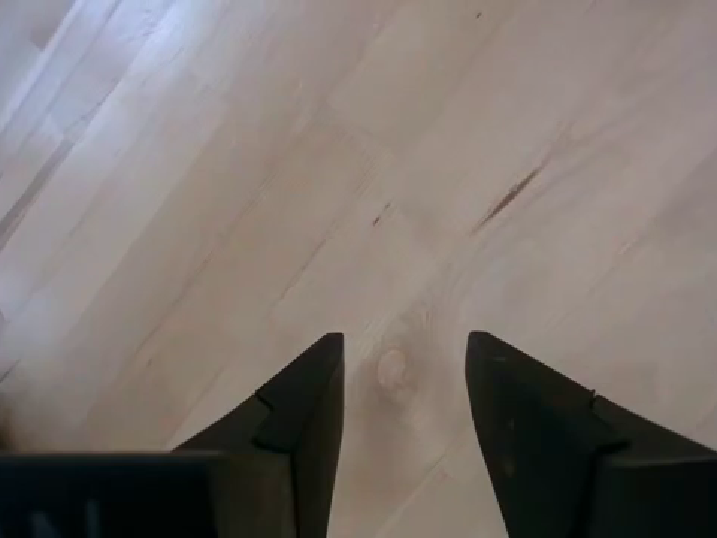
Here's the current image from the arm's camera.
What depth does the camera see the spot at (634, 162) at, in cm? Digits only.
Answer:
16.5
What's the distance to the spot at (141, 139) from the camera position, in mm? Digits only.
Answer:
274
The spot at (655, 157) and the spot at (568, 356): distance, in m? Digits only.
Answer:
0.073
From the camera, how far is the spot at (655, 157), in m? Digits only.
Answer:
0.162
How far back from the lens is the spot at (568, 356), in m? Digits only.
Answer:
0.160
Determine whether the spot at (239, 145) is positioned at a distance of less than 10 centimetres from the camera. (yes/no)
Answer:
no
